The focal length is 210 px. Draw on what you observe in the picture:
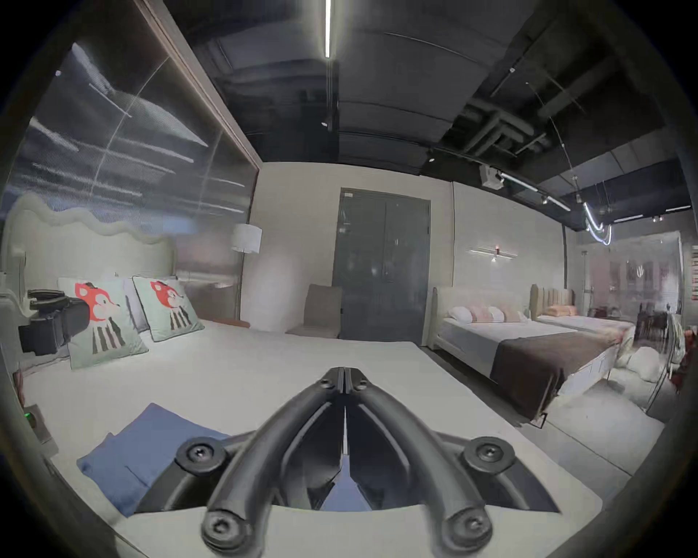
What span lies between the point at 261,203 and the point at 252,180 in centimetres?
43.0

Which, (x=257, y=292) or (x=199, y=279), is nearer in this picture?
(x=199, y=279)

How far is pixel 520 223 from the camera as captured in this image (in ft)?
10.28

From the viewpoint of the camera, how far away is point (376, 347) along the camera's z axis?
122.8 cm

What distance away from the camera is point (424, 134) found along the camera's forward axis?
204.2 cm

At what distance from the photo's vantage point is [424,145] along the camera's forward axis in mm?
2231

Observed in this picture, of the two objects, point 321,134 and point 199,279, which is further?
point 321,134

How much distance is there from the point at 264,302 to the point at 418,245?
2.46 m

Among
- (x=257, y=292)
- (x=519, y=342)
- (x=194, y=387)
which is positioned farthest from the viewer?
(x=257, y=292)

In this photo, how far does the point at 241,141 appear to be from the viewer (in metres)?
2.11

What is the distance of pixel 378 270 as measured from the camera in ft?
9.82

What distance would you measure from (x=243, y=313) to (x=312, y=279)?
3.813 feet

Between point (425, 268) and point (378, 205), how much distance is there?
47.20 inches

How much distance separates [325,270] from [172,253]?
6.512ft

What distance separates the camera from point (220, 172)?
1.91 meters

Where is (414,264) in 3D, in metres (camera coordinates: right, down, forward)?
(1.000, -0.243, 3.029)

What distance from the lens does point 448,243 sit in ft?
10.04

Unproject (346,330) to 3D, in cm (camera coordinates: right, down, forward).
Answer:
(-4.1, 72.9, 294.4)

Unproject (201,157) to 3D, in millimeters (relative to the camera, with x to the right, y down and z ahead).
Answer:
(-1498, -1249, 1492)

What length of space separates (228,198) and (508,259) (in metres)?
4.62

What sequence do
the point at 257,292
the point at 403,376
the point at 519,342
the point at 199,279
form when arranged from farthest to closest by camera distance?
1. the point at 257,292
2. the point at 199,279
3. the point at 519,342
4. the point at 403,376

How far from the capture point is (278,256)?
2871 mm
